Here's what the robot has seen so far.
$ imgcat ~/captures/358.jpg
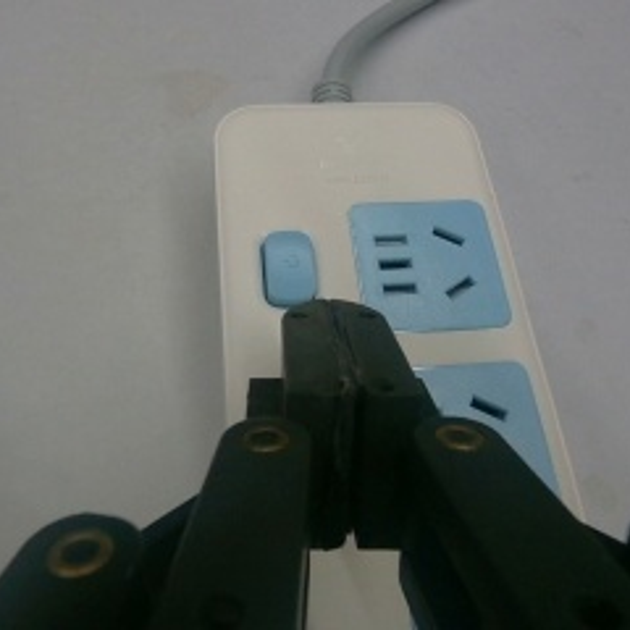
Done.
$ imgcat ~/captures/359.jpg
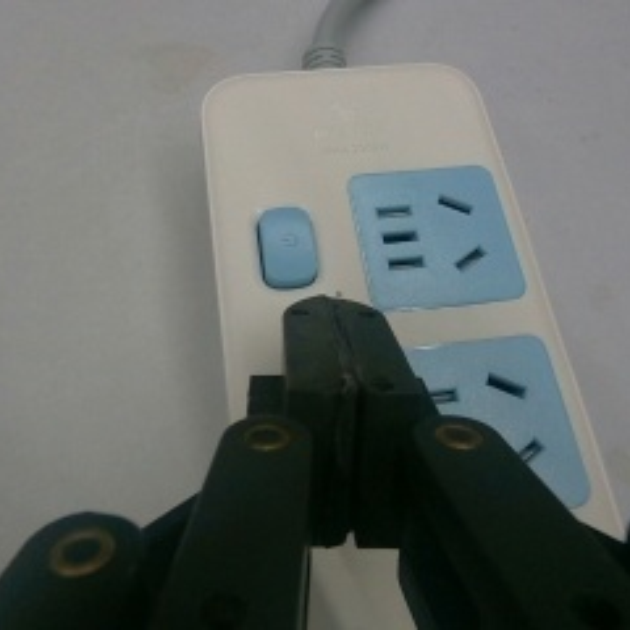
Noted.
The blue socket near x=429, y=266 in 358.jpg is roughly 33 mm across.
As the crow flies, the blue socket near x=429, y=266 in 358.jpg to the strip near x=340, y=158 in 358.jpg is 36 mm.
